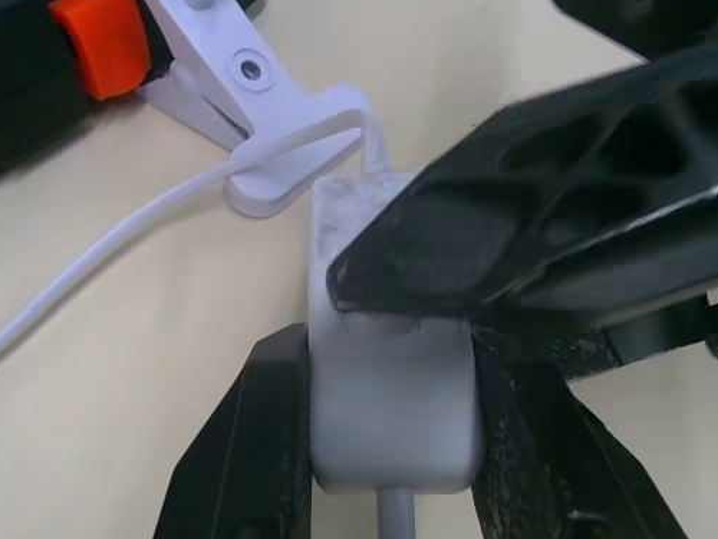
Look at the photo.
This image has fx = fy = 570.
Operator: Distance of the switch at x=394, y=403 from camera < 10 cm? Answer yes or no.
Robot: Yes
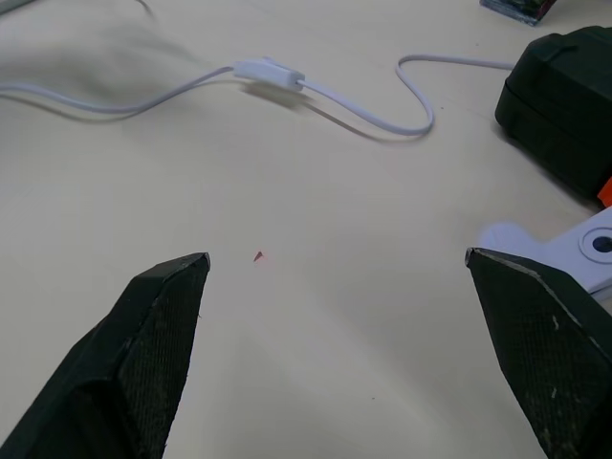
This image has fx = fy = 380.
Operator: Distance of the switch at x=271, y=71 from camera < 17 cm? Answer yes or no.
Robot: No
